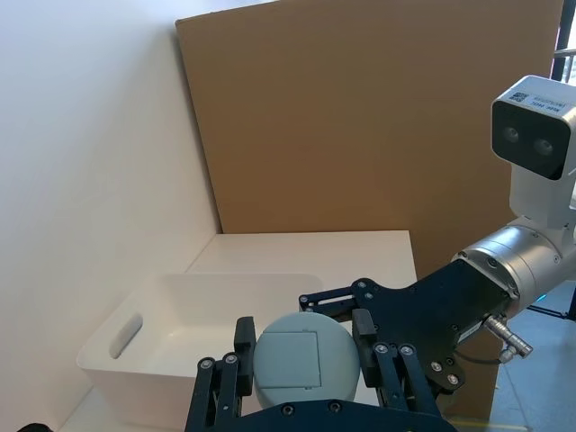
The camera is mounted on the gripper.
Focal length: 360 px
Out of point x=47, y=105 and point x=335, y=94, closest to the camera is point x=47, y=105.
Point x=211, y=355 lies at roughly 0.555 meters from the camera.
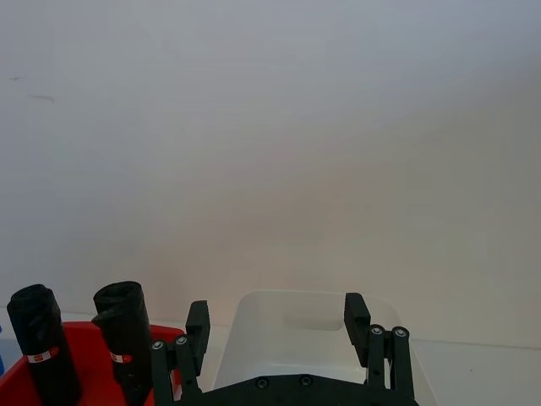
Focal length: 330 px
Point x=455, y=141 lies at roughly 0.388 meters from the camera.
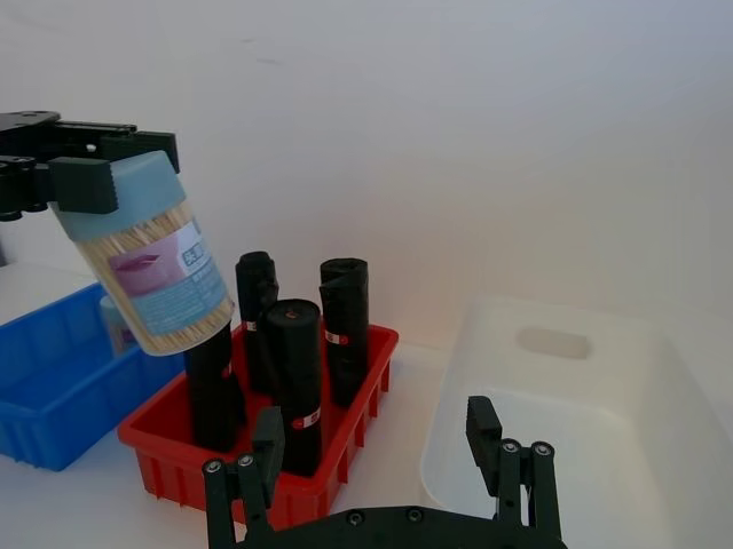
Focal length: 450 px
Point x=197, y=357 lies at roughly 0.375 meters from the camera.
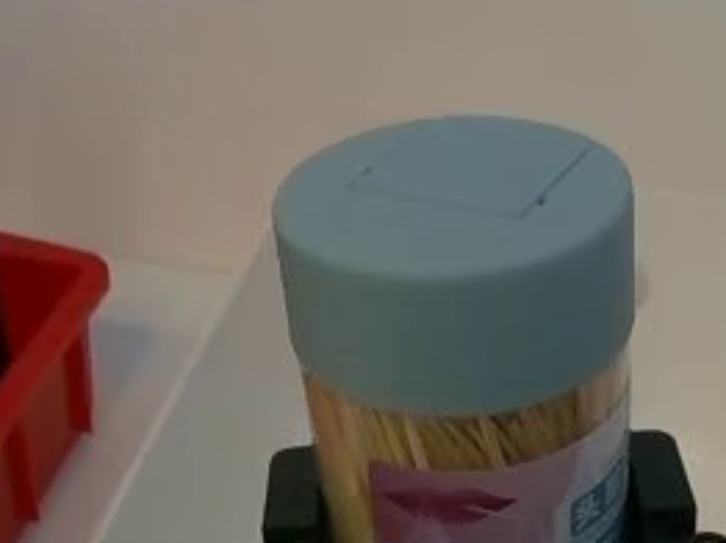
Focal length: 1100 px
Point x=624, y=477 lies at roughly 0.146 meters from the camera.
